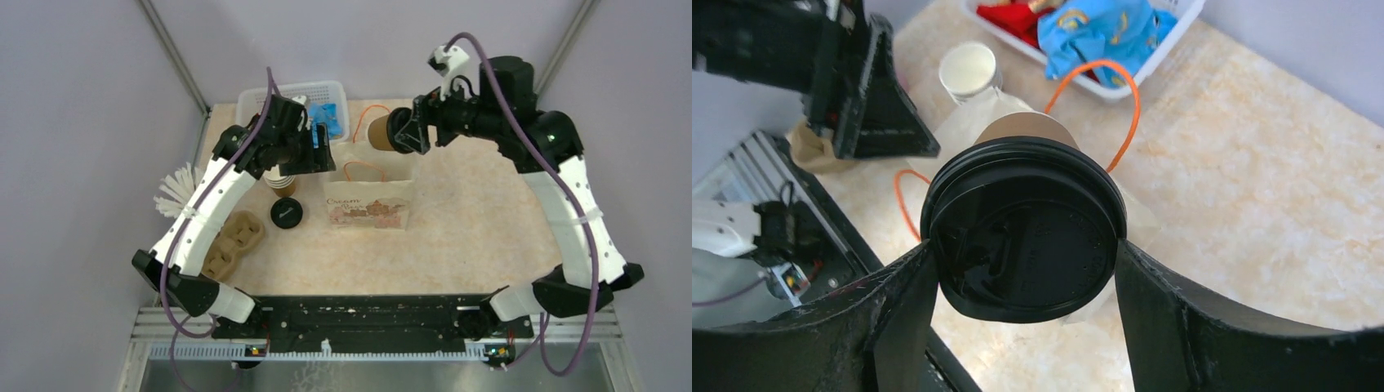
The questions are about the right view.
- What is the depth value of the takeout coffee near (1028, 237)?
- Around 13.9 cm
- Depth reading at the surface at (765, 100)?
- Around 71.0 cm
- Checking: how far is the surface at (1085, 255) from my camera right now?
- Around 14.4 cm
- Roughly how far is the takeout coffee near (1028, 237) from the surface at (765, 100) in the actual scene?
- Around 82.2 cm
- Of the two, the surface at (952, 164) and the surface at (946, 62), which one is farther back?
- The surface at (946, 62)
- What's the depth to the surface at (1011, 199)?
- Around 13.1 cm
